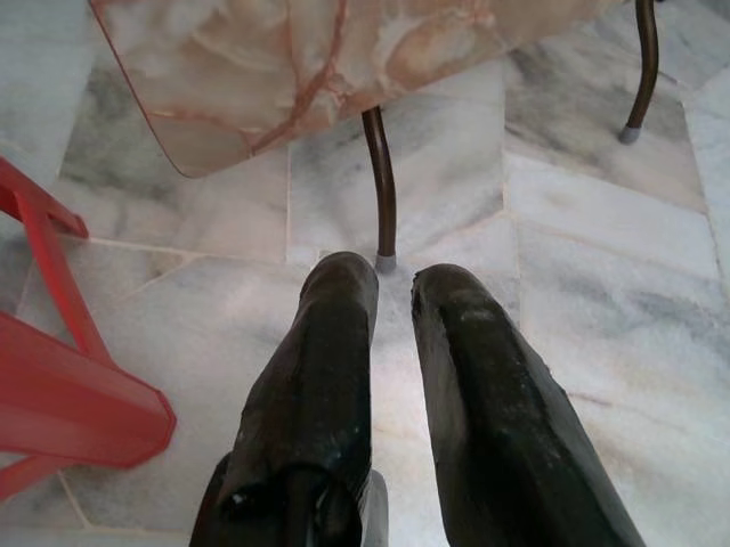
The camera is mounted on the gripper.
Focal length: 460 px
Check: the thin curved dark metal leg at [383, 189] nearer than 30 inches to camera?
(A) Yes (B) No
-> A
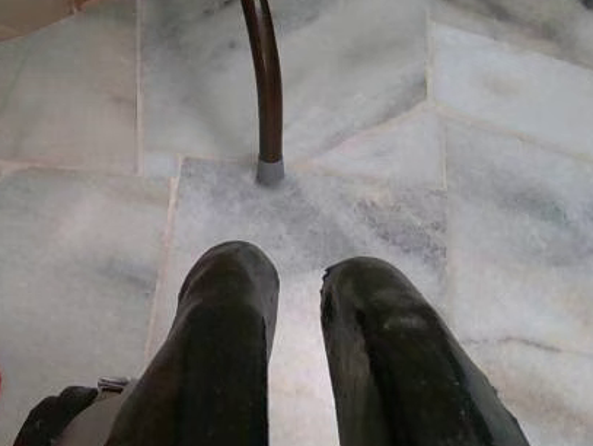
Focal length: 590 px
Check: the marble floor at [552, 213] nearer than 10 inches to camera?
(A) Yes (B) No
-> B
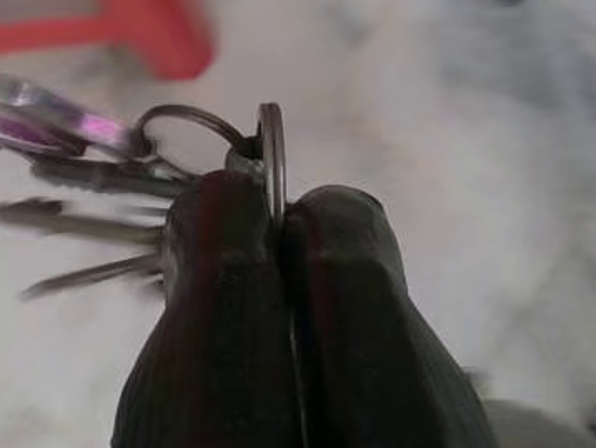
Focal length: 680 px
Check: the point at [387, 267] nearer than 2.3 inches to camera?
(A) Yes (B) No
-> B
